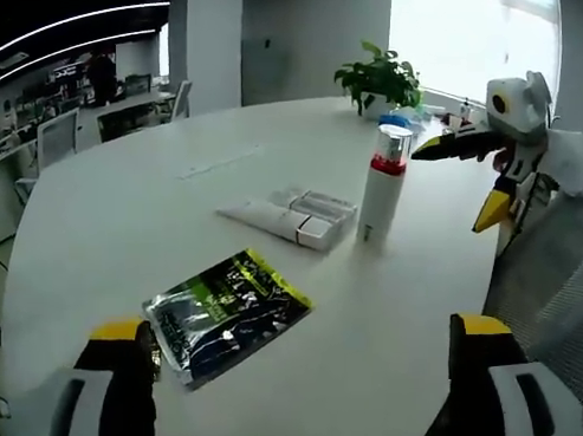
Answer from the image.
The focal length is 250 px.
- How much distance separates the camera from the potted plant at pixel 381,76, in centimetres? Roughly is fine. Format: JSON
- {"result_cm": 87}
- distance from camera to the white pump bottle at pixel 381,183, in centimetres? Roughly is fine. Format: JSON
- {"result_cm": 27}
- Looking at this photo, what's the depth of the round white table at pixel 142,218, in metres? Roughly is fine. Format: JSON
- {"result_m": 0.38}
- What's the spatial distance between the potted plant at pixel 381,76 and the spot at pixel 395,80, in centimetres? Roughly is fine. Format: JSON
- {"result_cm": 7}
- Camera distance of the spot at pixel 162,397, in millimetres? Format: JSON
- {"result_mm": 162}
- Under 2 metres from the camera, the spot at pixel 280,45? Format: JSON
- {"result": false}
